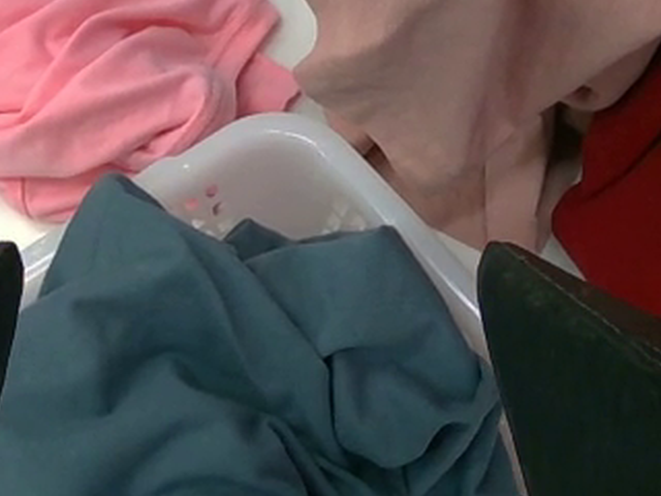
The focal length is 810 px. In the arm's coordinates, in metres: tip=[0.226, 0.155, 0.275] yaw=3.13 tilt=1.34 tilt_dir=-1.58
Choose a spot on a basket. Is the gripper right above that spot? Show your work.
Basket: at (271, 149)
Going straight down, the gripper lands at: (256, 408)
Error right in the image ≈ 0.008 m
Error up in the image ≈ 0.107 m
Image right, in the arm's axes = (cos(yaw), sin(yaw)) = (cos(3.13), sin(3.13)) = (-1.000, 0.012)
Image up, in the arm's axes = (-sin(yaw), cos(yaw)) = (-0.012, -1.000)
Move = error right × image right + error up × image up = 0.008 × (-1.000, 0.012) + 0.107 × (-0.012, -1.000) = (-0.009, -0.107) m
Target = tip + move = (0.226, 0.155) + (-0.009, -0.107) = (0.217, 0.048) m
Length of the move = √((-0.009)² + (-0.107)²) = 0.107 m
Lined up (within 0.02 m)? 0.107 ≥ 0.02, so no
